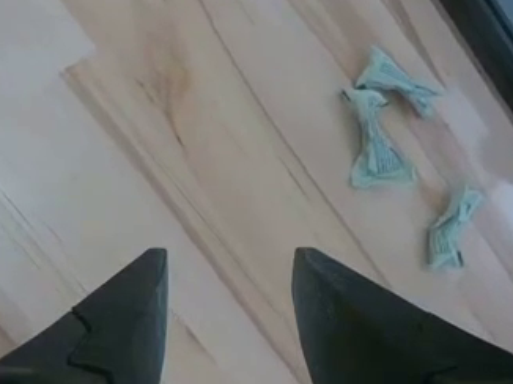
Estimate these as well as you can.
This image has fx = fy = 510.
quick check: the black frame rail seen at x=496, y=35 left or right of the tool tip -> right
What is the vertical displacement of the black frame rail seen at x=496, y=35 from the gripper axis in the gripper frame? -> Move 1.1in up.
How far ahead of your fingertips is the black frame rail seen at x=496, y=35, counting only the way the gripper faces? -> 9.4in ahead.
